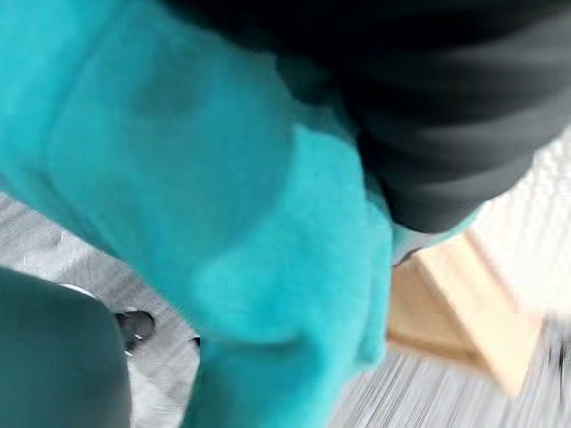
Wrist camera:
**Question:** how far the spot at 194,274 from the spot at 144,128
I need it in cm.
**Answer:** 3.8 cm.

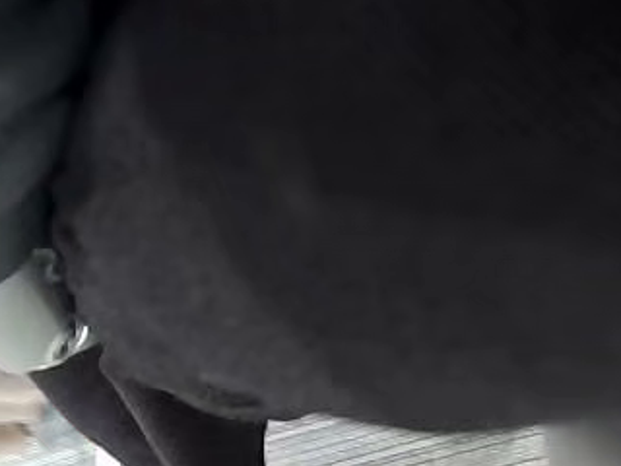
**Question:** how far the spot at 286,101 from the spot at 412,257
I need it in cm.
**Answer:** 2.6 cm.

